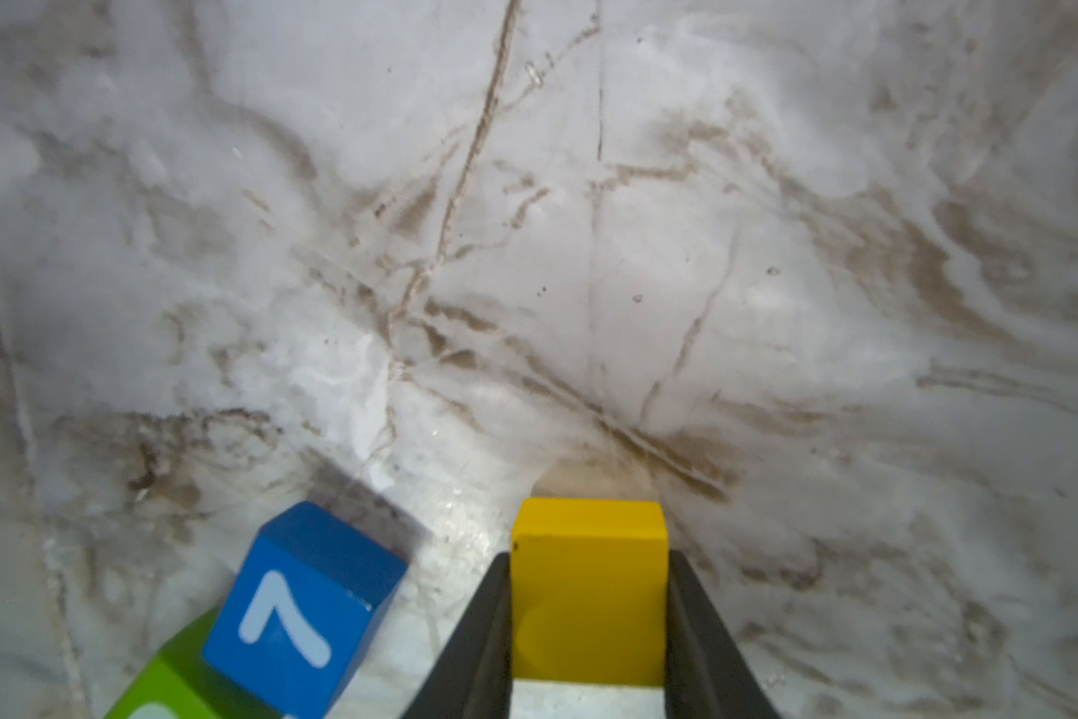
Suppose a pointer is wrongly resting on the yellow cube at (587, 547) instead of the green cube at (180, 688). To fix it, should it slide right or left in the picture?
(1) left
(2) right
1
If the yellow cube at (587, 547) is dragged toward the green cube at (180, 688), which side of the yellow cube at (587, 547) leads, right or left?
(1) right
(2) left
2
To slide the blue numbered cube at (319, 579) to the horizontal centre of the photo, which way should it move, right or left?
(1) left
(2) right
2
